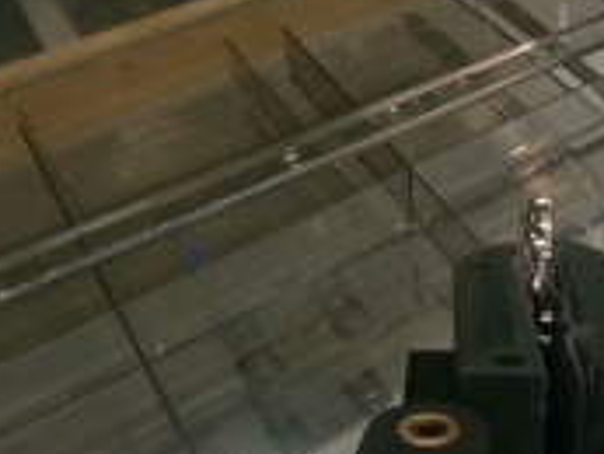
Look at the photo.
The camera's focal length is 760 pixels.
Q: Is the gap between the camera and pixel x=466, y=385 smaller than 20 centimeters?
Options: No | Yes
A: Yes
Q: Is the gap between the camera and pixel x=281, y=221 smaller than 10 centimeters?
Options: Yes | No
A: No
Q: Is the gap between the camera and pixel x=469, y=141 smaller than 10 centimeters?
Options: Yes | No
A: No
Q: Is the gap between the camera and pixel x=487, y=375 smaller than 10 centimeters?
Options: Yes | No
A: Yes
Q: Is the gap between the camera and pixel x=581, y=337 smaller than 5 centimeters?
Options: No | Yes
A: No
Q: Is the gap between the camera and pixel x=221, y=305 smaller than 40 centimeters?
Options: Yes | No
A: Yes
